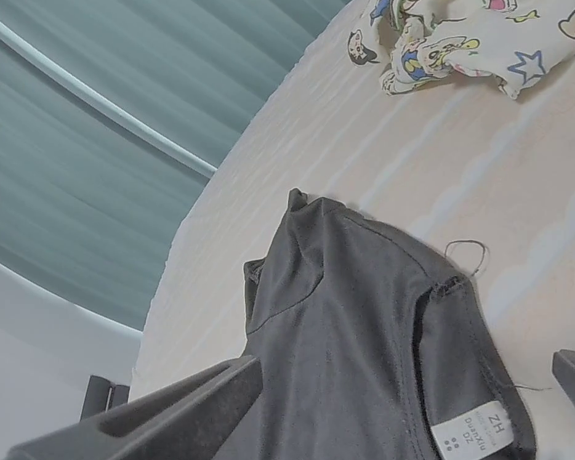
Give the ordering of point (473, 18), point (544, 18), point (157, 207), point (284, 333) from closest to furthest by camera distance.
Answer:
point (544, 18)
point (473, 18)
point (284, 333)
point (157, 207)

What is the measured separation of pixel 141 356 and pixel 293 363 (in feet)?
3.387

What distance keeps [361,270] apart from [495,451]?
0.144 meters

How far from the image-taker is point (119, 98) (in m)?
1.546

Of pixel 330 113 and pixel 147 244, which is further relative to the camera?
pixel 147 244

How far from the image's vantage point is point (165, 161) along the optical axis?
1.761m

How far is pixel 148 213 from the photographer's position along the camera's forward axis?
197.0 centimetres

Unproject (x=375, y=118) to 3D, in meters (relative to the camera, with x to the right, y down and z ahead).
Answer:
(0.093, -0.123, 0.329)

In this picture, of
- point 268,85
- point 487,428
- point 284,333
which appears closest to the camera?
point 487,428

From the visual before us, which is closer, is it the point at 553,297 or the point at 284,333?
the point at 553,297

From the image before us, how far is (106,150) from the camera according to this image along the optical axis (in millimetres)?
1720

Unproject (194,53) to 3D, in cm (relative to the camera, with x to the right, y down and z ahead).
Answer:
(-48.3, -80.2, 142.0)

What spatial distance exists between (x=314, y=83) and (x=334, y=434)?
0.687 meters

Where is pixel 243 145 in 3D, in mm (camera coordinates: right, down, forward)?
(-159, -286, 1118)

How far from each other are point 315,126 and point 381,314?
379 mm

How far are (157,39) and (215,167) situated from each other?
70.5 centimetres

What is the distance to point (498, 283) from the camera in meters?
0.134

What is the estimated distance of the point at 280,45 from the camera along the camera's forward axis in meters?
1.390

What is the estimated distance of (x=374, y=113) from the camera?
0.338 metres

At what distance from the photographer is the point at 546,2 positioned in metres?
0.132

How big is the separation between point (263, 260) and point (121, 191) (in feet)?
5.870

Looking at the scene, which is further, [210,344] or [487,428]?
[210,344]

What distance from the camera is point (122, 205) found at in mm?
1931
